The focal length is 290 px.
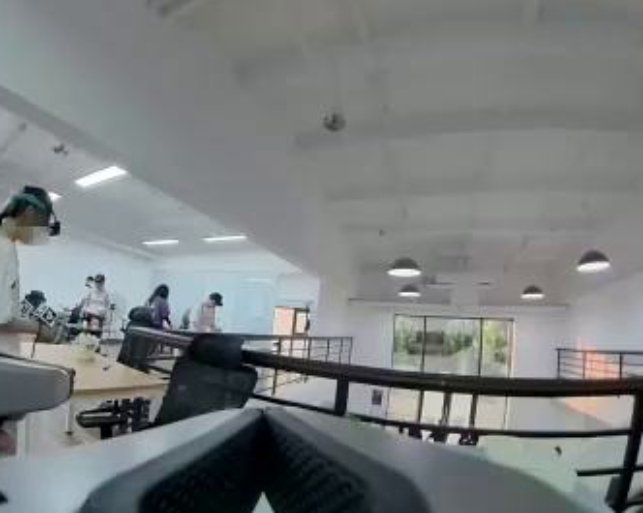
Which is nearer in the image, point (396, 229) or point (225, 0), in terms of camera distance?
point (225, 0)

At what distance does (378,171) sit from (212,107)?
2780 mm

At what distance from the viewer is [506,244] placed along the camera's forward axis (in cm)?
598.4

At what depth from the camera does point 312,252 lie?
16.654 ft

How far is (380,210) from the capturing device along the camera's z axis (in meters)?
5.433

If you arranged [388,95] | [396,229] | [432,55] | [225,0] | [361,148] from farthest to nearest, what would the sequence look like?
[396,229] > [361,148] > [388,95] > [432,55] > [225,0]

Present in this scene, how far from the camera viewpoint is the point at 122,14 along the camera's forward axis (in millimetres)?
1439

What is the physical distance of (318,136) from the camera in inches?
151.62

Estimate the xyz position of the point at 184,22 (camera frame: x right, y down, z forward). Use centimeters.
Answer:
(-109.3, -207.5, 197.3)

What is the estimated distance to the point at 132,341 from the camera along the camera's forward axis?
1.758 metres

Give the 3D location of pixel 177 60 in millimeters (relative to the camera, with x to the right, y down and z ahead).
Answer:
(-1133, -1660, 1983)

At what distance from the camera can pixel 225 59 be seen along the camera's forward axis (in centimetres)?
250.0

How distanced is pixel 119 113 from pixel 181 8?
1.046 meters

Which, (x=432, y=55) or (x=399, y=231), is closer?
(x=432, y=55)

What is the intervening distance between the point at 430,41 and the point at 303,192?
106.14 inches

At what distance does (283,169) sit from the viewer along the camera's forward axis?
383.5 cm

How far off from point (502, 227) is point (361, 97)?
3975 mm

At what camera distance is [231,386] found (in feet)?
4.149

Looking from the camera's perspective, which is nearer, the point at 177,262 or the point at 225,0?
the point at 225,0

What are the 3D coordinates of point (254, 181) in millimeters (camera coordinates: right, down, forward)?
(-757, -887, 3272)

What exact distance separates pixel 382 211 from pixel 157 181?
4212 mm

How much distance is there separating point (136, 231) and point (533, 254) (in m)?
9.064

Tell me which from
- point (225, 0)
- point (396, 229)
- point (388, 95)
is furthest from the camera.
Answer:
point (396, 229)
